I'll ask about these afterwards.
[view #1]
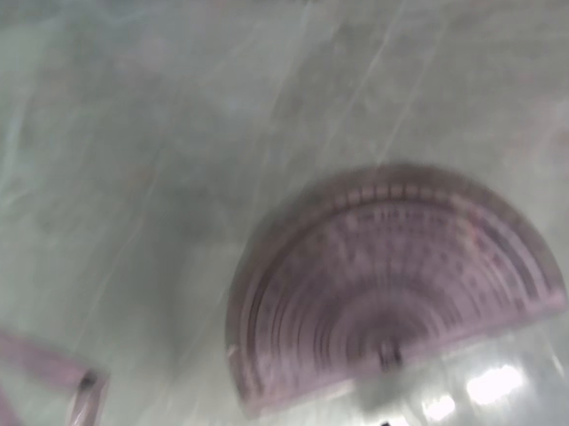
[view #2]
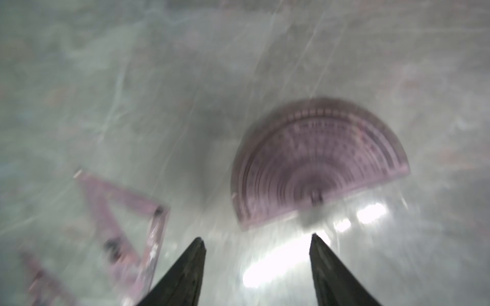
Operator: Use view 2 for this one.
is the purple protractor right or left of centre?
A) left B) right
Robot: B)
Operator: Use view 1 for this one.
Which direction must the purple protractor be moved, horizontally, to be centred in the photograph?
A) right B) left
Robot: B)
